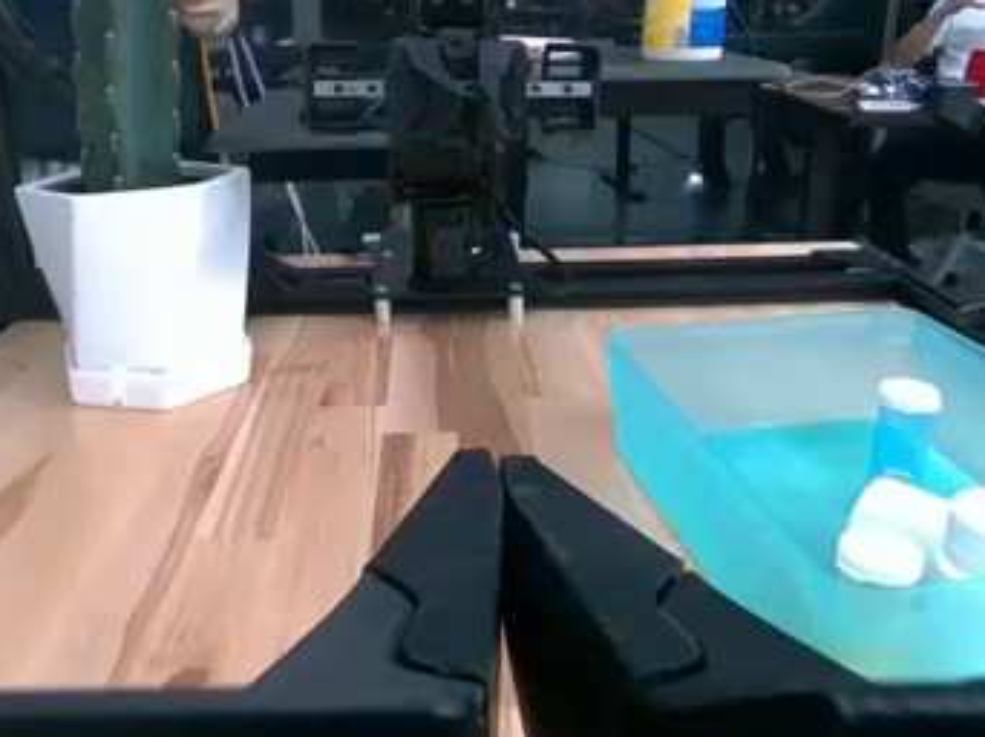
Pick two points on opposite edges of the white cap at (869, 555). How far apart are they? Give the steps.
Real size ~ 2.7 cm
Edge pixels: (840, 550), (922, 566)
Size in pixels = sqrt((922 - 840)**2 + (566 - 550)**2) = 84 px
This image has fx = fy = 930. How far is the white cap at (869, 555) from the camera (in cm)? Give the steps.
Depth = focal length * real size / size in pixels = 930 * 2.7 / 84 = 29.9 cm
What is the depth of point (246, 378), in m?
0.654
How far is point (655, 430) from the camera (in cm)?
46.4
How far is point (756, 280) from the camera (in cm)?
80.9
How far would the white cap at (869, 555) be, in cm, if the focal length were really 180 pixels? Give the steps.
Depth = focal length * real size / size in pixels = 180 * 2.7 / 84 = 5.8 cm
